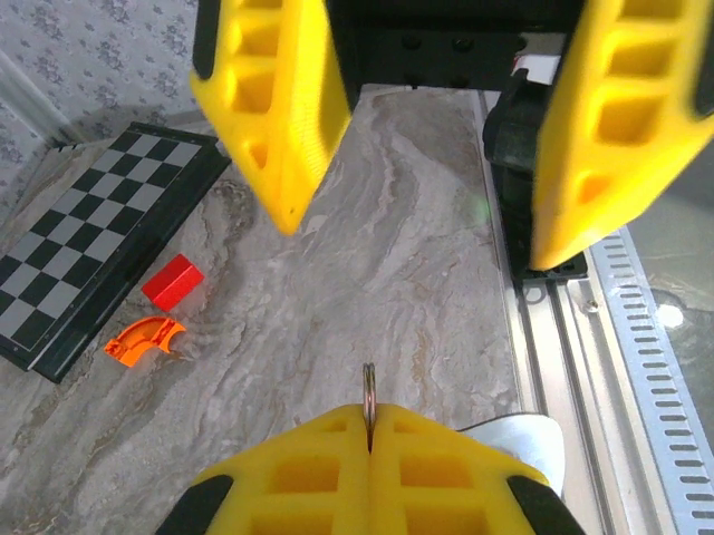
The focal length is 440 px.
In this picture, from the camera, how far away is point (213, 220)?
57.0 cm

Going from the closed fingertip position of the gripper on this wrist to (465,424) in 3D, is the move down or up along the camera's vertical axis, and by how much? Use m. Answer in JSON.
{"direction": "down", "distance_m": 0.097}

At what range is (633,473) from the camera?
1.069ft

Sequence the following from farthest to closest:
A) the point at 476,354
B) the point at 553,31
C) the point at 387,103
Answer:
the point at 387,103
the point at 476,354
the point at 553,31

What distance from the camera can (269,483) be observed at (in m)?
0.065

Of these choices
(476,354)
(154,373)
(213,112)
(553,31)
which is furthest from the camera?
(154,373)

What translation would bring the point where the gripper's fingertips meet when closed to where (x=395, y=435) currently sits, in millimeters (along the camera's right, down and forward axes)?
(4, -6, -17)

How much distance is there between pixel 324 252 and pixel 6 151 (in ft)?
2.005

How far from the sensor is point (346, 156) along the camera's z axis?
0.581m

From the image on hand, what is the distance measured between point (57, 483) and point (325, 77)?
1.614ft

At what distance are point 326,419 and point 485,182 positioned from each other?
0.467 metres

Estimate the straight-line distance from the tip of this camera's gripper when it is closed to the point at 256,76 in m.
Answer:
0.082

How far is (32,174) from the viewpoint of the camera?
2.469ft

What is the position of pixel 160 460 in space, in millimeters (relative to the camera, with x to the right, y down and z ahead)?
(-192, 183, 411)

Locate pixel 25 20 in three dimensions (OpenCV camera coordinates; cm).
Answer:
(-49.9, -36.7, 64.3)

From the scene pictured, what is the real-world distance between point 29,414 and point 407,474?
1.834ft

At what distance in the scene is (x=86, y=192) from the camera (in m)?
0.595

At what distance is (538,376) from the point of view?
37.9cm

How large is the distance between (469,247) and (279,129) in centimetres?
39.1

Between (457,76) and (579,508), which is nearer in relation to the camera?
(457,76)

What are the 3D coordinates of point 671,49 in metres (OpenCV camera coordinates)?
(0.057, -0.041, 0.081)

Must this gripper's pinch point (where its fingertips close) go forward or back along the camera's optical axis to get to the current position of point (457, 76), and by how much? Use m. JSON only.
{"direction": "forward", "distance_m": 0.051}

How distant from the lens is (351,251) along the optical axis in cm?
49.4

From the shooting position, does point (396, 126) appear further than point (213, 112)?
Yes

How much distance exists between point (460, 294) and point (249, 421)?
23.8cm

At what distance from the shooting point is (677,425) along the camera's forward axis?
33.6cm

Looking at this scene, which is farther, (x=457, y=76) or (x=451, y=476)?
(x=457, y=76)
